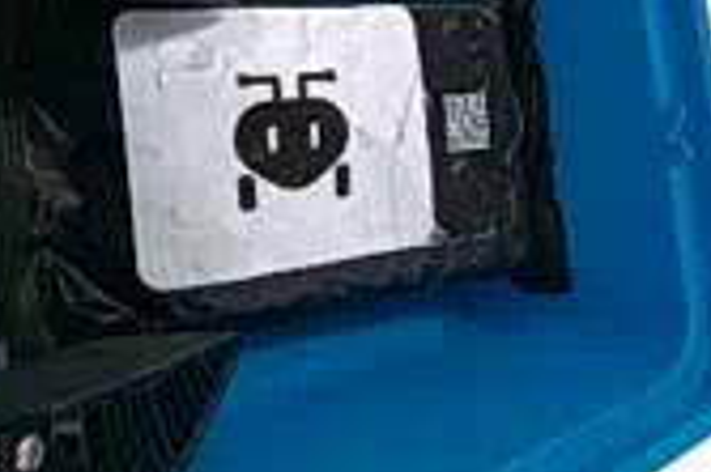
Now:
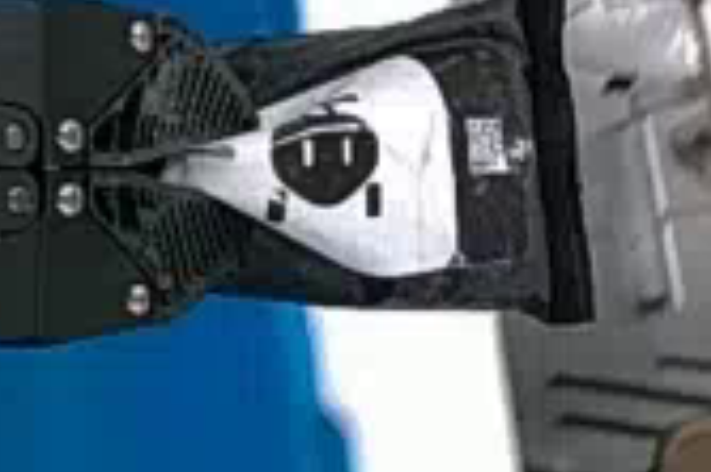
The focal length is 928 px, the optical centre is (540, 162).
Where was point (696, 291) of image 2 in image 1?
out of view
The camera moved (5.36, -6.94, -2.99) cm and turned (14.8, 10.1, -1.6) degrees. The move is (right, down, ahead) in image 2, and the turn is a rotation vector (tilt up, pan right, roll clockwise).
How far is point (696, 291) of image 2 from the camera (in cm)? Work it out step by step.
Match in image 1: out of view, so can't triangulate
Depth ≈ 243.7 cm
